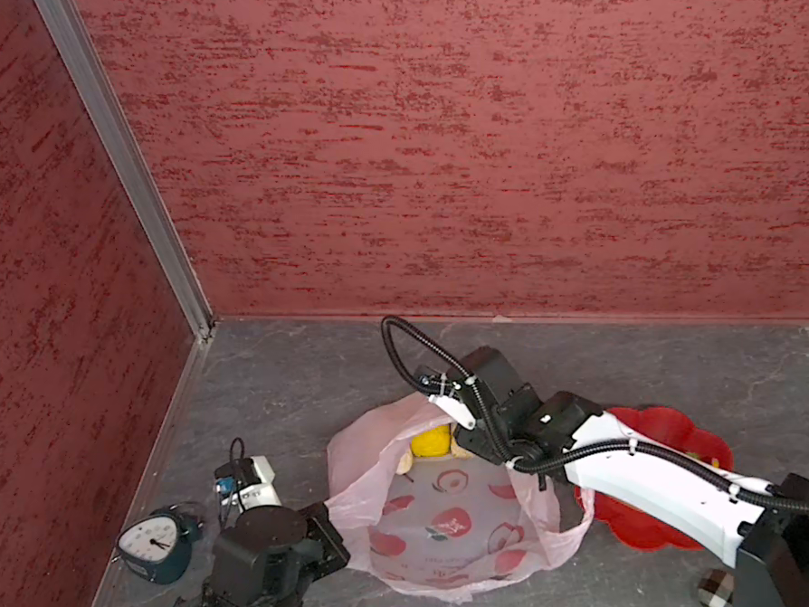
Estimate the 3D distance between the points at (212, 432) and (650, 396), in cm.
74.2
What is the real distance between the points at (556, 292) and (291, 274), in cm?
48.7
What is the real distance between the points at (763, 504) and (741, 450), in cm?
58.4
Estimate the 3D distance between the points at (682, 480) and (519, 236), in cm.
66.7
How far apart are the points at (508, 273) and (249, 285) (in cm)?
47.8
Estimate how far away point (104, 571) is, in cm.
97.1
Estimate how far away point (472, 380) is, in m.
0.66
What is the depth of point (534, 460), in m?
0.63
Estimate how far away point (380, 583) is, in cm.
77.3
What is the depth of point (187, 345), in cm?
125.8
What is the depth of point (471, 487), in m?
1.01
